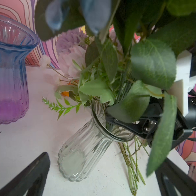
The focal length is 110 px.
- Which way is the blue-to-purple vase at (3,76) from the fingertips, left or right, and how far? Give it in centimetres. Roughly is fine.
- Approximately 19 centimetres to the left.
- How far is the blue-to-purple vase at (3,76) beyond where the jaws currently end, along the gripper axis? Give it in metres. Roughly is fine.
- Approx. 0.15 metres.
